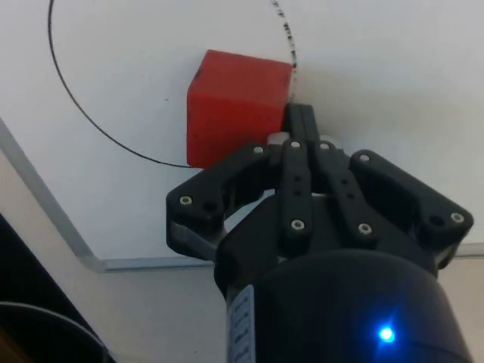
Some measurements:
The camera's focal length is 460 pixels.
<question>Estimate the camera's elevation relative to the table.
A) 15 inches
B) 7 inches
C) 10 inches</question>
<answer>C) 10 inches</answer>
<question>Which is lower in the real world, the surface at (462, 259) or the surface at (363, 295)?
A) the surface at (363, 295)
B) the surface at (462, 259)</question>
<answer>B) the surface at (462, 259)</answer>
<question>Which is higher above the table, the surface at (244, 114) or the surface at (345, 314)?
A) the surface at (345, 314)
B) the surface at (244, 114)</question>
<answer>A) the surface at (345, 314)</answer>
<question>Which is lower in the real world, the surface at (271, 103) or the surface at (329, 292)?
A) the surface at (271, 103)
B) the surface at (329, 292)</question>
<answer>A) the surface at (271, 103)</answer>
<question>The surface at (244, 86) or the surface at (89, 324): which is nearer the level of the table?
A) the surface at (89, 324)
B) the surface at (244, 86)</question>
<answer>A) the surface at (89, 324)</answer>
